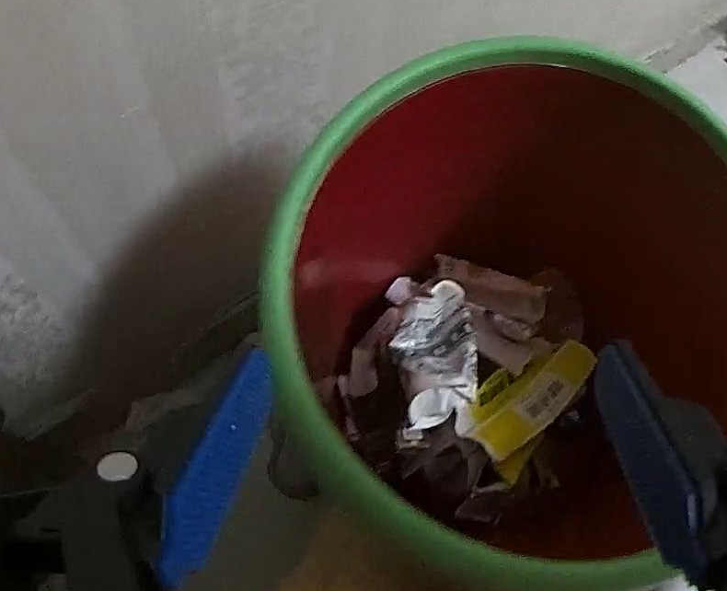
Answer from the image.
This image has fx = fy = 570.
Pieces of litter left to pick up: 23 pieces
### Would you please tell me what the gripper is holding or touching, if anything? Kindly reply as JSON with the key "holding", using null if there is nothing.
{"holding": null}

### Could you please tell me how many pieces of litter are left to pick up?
There are 23 pieces of litter left to pick up.

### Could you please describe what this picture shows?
The picture looks down into a round bin with a green rim and a dark red interior, holding crumpled wrappers and a yellow piece of packaging, with a gripper's blue fingers in the foreground near a pale wall.

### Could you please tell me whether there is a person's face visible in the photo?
No, there isn't.

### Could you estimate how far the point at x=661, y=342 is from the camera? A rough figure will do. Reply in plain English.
The camera is 305 millimeters from the point at x=661, y=342.

